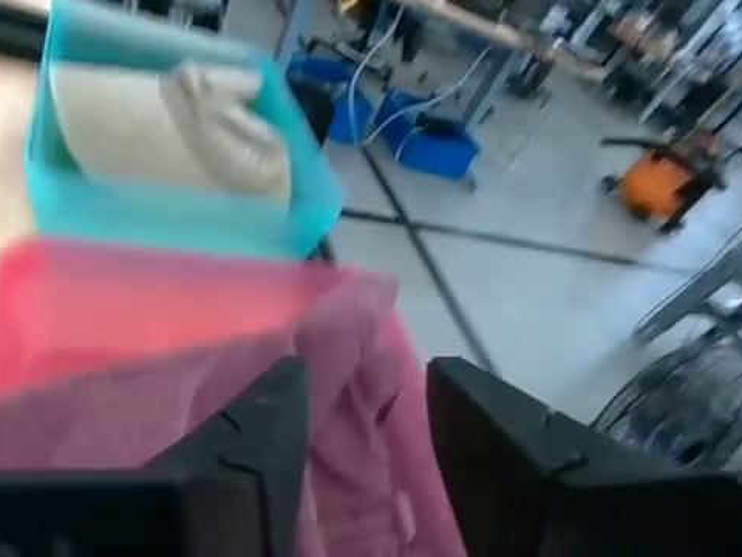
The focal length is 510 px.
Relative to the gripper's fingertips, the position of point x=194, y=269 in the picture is higher.
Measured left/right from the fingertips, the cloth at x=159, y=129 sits 11.6 cm left.
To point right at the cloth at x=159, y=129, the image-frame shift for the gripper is up.
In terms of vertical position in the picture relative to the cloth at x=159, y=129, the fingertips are further down.
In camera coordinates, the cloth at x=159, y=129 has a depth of 32.9 cm.
